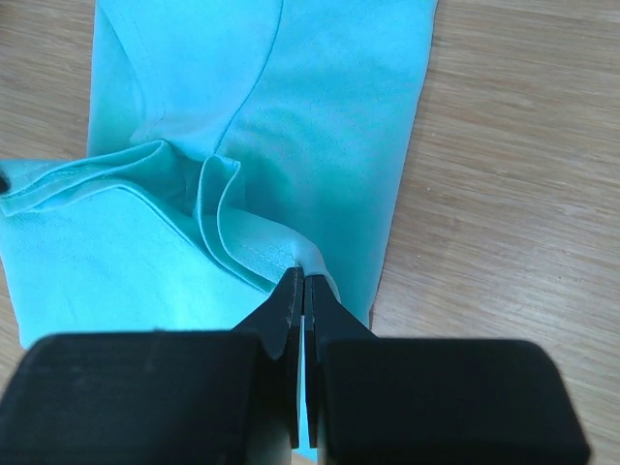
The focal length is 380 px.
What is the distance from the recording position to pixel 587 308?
0.639 ft

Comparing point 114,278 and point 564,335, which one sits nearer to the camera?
point 564,335

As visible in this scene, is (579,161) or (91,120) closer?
(579,161)

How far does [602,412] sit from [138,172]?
28.5 cm

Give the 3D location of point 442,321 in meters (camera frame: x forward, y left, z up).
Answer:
(0.219, -0.076, -0.051)

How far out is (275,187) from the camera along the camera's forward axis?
0.220 m

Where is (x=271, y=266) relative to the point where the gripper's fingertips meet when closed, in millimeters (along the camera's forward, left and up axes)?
(16, 14, 3)

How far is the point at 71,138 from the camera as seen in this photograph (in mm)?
284

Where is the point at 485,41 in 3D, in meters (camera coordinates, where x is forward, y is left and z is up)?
(0.192, -0.089, 0.097)

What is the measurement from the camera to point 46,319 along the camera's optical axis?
0.784 feet

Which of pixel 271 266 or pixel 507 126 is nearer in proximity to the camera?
pixel 271 266

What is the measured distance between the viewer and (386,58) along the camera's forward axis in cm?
19.9

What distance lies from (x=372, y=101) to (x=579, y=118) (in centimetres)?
10.2

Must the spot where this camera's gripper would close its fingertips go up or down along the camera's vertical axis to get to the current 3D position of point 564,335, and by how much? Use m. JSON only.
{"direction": "down", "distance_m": 0.037}

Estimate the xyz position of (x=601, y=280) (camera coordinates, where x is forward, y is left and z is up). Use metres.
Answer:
(0.191, -0.147, -0.025)

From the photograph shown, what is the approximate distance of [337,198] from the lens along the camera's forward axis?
0.212 meters

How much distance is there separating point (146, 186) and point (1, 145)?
18.4 cm

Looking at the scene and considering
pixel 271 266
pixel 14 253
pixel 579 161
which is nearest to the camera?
pixel 271 266

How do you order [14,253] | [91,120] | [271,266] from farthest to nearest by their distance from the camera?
1. [91,120]
2. [14,253]
3. [271,266]

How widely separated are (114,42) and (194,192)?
118 millimetres

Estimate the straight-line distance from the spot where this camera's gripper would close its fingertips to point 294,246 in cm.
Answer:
2.0

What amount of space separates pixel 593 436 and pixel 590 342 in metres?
0.053

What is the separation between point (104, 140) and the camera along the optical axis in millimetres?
261

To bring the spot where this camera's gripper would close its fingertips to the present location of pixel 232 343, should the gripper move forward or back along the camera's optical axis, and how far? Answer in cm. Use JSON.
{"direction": "back", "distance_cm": 11.4}

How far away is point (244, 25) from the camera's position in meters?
0.219

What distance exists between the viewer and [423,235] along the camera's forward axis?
0.705ft

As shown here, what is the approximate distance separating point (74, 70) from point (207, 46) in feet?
0.393
